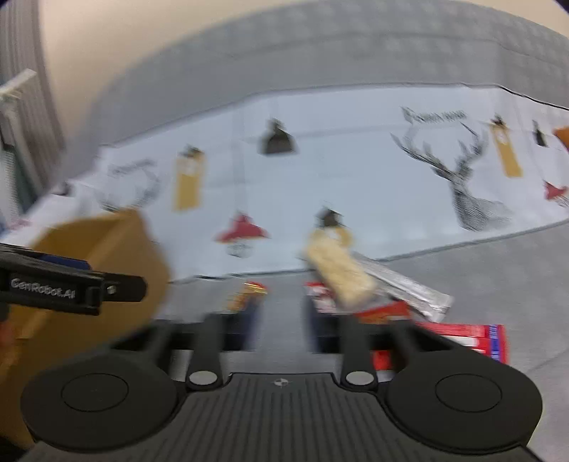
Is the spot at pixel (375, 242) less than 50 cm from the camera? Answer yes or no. yes
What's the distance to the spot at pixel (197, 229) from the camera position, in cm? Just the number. 42.9
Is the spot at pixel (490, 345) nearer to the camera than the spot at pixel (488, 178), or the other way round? spot at pixel (490, 345)
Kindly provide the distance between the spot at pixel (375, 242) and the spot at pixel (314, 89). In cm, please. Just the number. 29.9
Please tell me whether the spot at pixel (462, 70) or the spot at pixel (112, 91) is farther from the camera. spot at pixel (112, 91)
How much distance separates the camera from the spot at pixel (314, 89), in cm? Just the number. 43.4
